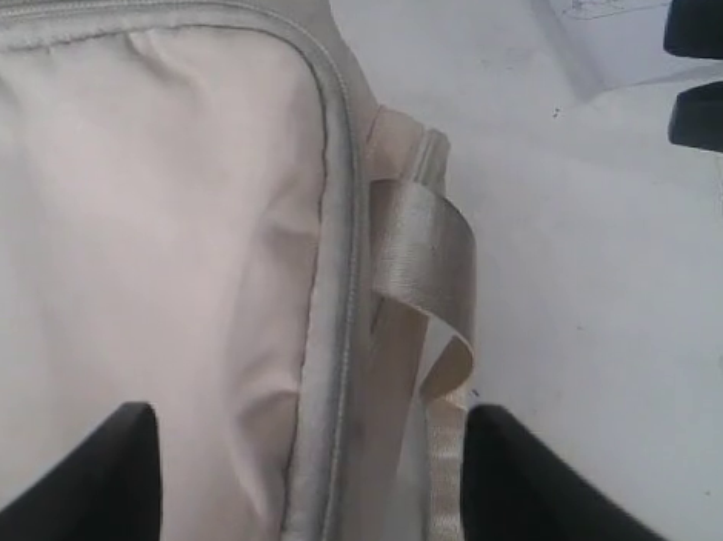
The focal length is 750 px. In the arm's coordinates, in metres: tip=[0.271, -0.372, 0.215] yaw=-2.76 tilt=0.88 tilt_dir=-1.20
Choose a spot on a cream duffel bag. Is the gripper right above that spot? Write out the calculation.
Cream duffel bag: pixel (43, 229)
Where the gripper would land: (311, 486)
Gap right in the picture ≈ -0.068 m
Gap up in the picture ≈ 0.072 m
Picture right, in the arm's axes = (cos(yaw), sin(yaw)) = (cos(-2.76), sin(-2.76)) = (-0.928, -0.372)
Picture up, in the arm's axes = (-sin(yaw), cos(yaw)) = (0.372, -0.928)
Move = gap right * picture right + gap up * picture up = -0.068 * (-0.928, -0.372) + 0.072 * (0.372, -0.928) = (0.090, -0.042) m
Target = tip + move = (0.271, -0.372) + (0.090, -0.042) = (0.361, -0.414) m
Distance to move = sqrt(0.090^2 + (-0.042)^2) = 0.099 m
Lined up (within 0.02 m)? 0.099 >= 0.02, so no
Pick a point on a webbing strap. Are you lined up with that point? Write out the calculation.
Webbing strap: pixel (429, 252)
Where the gripper would land: (311, 486)
Gap right in the picture ≈ 0.033 m
Gap up in the picture ≈ 0.072 m
Picture right, in the arm's axes = (cos(yaw), sin(yaw)) = (cos(-2.76), sin(-2.76)) = (-0.928, -0.372)
Picture up, in the arm's axes = (-sin(yaw), cos(yaw)) = (0.372, -0.928)
Move = gap right * picture right + gap up * picture up = 0.033 * (-0.928, -0.372) + 0.072 * (0.372, -0.928) = (-0.004, -0.079) m
Target = tip + move = (0.271, -0.372) + (-0.004, -0.079) = (0.267, -0.451) m
Distance to move = sqrt((-0.004)^2 + (-0.079)^2) = 0.079 m
Lined up (within 0.02 m)? 0.079 >= 0.02, so no
